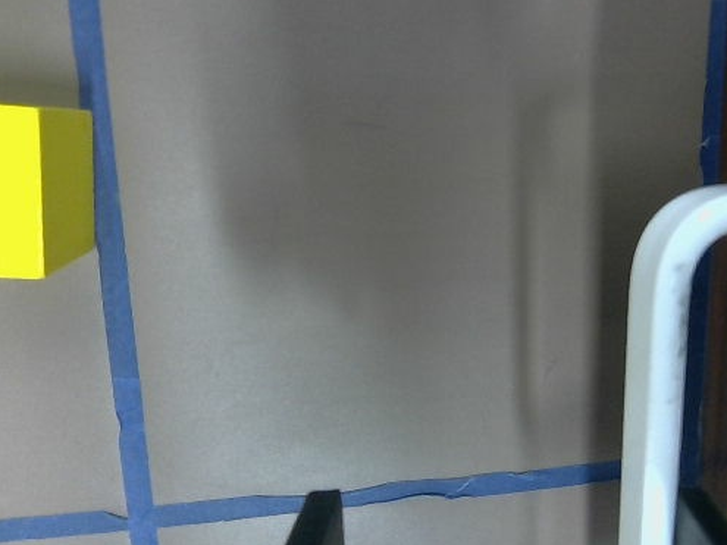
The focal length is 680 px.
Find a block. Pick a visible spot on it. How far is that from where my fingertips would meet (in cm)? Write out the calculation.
Where the fingertips would meet: pixel (501, 515), depth ≈ 16.0 cm
Block: pixel (35, 228), depth ≈ 20.2 cm
Forward = object depth - fingertip depth = 20.2 - 16.0 = 4.2 cm
Right of the fingertips ≈ -13.5 cm
Down from the fingertips ≈ -7.0 cm
Total distance = √(forward² + right² + down²) = √(4.2² + (-13.5)² + (-7.0)²) = 15.8 cm
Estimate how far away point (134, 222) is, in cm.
25.3
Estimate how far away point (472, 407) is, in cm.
29.4
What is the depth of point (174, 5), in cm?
24.0
